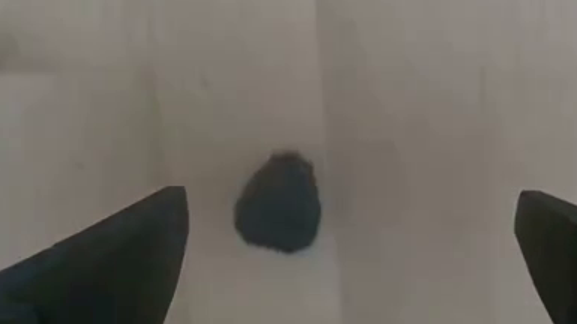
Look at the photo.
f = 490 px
For the fingertips to be even with the dark berry, the arm must advance 0.031 meters.
Horizontally, the dark berry is offset from the gripper to the left.
